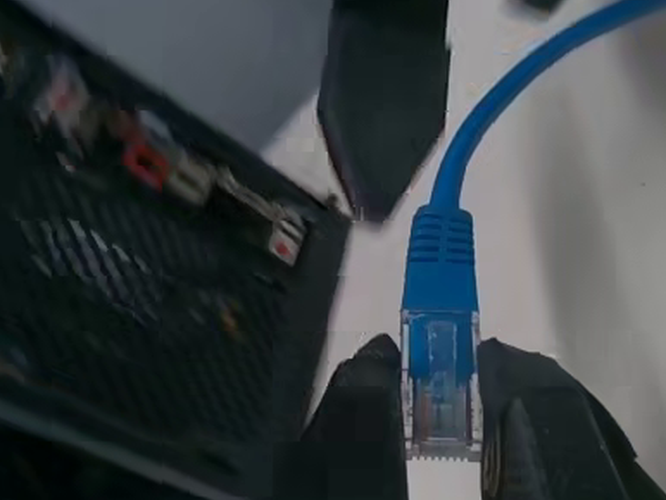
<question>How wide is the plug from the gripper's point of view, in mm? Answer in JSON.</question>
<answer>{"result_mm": 11}</answer>
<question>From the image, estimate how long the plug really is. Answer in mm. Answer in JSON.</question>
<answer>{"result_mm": 37}</answer>
